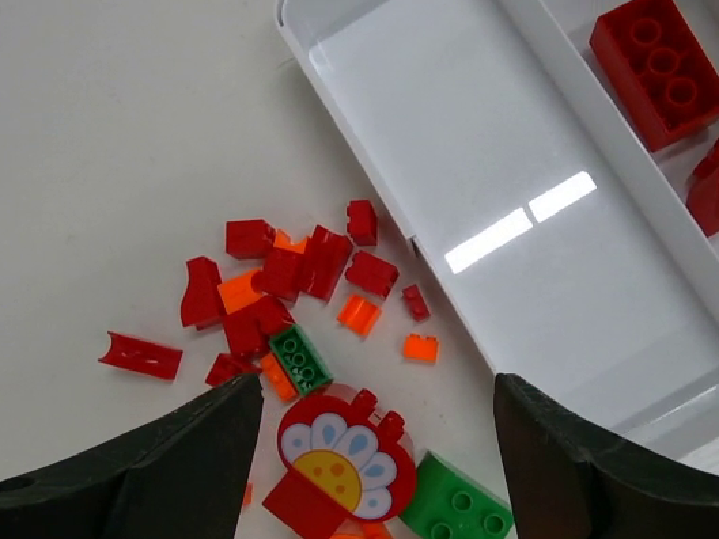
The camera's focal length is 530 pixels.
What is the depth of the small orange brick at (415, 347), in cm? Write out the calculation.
True size ~ 1.7 cm
Edges: (403, 345), (438, 351)
Apparent size = sqrt((438 - 403)**2 + (351 - 345)**2) = 36 px
Depth = focal length * true size / apparent size = 530 * 1.7 / 36 = 25.0 cm
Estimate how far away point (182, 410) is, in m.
0.11
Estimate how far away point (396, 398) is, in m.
0.26
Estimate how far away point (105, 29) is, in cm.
29.9
